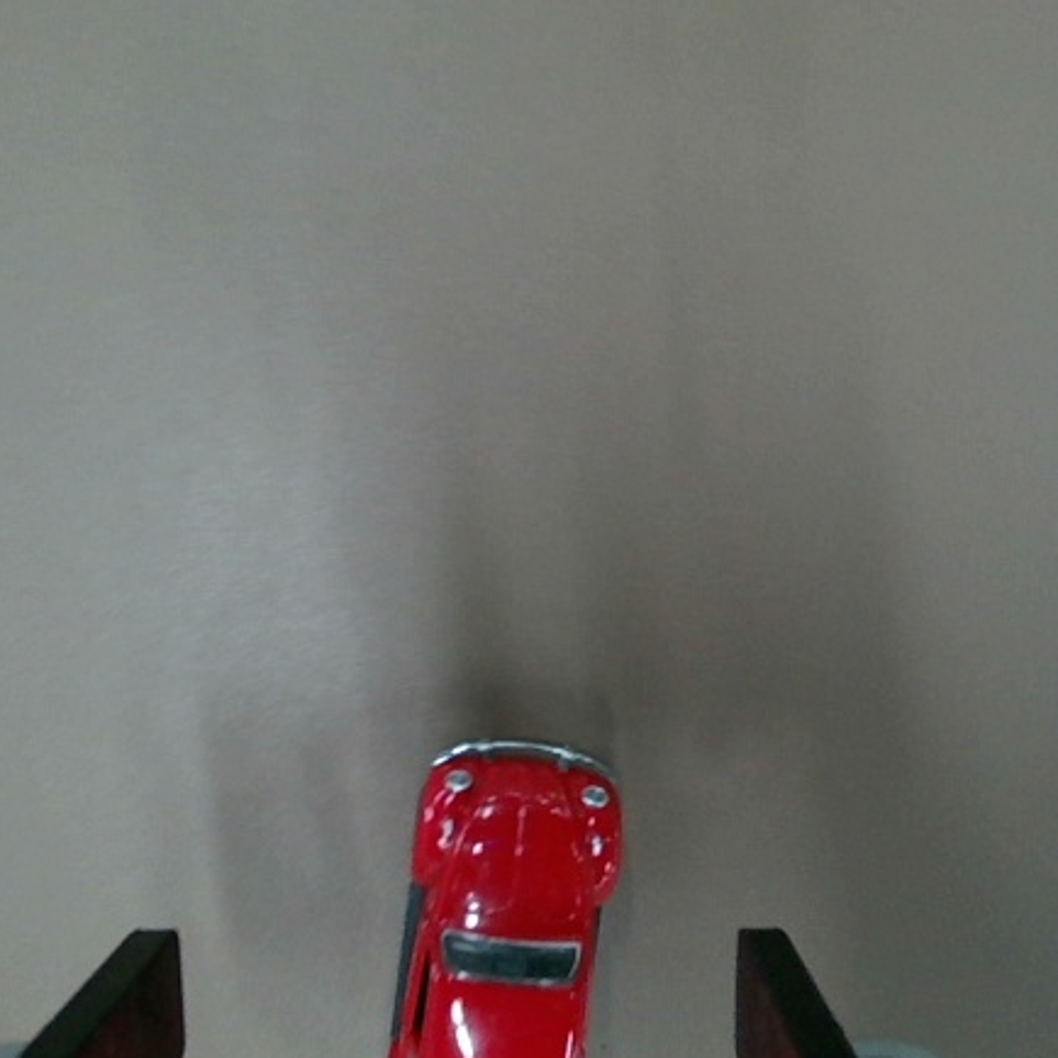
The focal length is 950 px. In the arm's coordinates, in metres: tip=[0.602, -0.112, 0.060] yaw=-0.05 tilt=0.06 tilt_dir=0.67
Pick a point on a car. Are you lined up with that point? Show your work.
Car: at (515, 864)
Going straight down, the gripper lands at: (462, 900)
Offset right in the picture ≈ 0.011 m
Offset up in the picture ≈ 0.007 m
Picture right, in the arm's axes = (cos(yaw), sin(yaw)) = (cos(-0.05), sin(-0.05)) = (0.999, -0.050)
Picture up, in the arm's axes = (-sin(yaw), cos(yaw)) = (0.050, 0.999)
Move = offset right × picture right + offset up × picture up = 0.011 × (0.999, -0.050) + 0.007 × (0.050, 0.999) = (0.011, 0.006) m
Goal = tip + move = (0.602, -0.112) + (0.011, 0.006) = (0.613, -0.106) m
Length of the move = √(0.011² + 0.006²) = 0.013 m
Lined up (within 0.02 m)? 0.013 < 0.02, so yes
